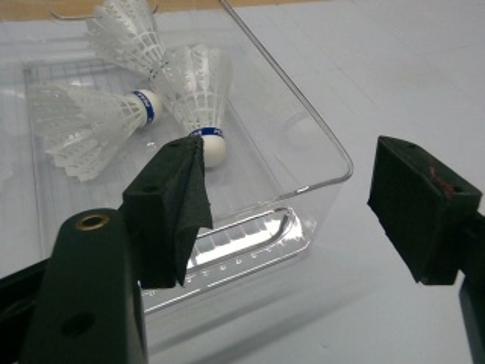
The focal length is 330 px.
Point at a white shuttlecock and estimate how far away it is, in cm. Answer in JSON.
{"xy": [87, 119], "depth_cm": 18.7}
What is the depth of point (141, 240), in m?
0.078
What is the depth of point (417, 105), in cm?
33.8
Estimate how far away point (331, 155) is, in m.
0.169
